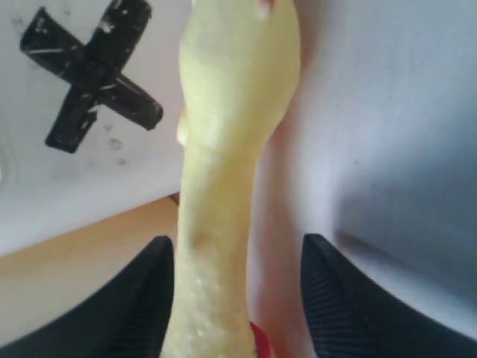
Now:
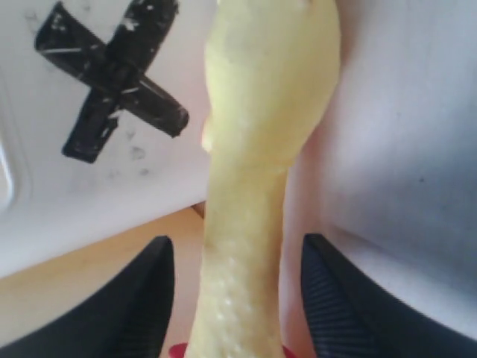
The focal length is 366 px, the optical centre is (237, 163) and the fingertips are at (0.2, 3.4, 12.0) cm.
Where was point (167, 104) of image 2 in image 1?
[142, 100]
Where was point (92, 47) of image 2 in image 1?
[72, 48]
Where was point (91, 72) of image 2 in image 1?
[71, 71]
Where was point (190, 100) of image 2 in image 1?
[164, 96]
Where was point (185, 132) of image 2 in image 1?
[160, 125]
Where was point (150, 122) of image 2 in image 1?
[127, 116]
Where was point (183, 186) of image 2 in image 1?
[159, 176]
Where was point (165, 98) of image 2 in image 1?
[140, 94]
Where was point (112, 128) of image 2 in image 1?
[91, 121]
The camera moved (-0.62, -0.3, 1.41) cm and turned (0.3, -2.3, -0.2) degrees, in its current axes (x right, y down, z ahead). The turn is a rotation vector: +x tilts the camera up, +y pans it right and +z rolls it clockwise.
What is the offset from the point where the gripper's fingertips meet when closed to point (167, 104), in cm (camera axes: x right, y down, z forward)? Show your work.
Match in image 1: (142, 100)
Lens distortion: small
Corrected for the turn = (142, 100) rotated by (-0.3, 2.3, 0.2) degrees = (158, 102)
Shift in x = 158 - 167 = -9 px, too small to triangulate
Depth ≈ 12.8 cm
Right of the camera = (x - centre x) · depth / focal length = (167 - 237) · 12.8 / 366 = -2.4 cm
Down from the camera = (y - centre y) · depth / focal length = (104 - 163) · 12.8 / 366 = -2.1 cm
From the fingertips = (right, down, depth) - fingertips = (-2.4, -2.1, 12.8) - (0.2, 3.4, 12.0) = (-2.6, -5.5, 0.8) cm
Is that point where the fingertips would close? no
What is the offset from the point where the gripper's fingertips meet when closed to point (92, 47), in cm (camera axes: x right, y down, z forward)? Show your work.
Match in image 1: (72, 48)
Lens distortion: small
Corrected for the turn = (72, 48) rotated by (-0.3, 2.3, 0.2) degrees = (90, 51)
Shift in y = 51 - 47 = 4 px, too small to triangulate
Depth ≈ 10.8 cm
Right of the camera = (x - centre x) · depth / focal length = (92 - 237) · 10.8 / 366 = -4.3 cm
Down from the camera = (y - centre y) · depth / focal length = (47 - 163) · 10.8 / 366 = -3.4 cm
From the fingertips = (right, down, depth) - fingertips = (-4.3, -3.4, 10.8) - (0.2, 3.4, 12.0) = (-4.5, -6.8, -1.2) cm
Is that point where the fingertips would close? no
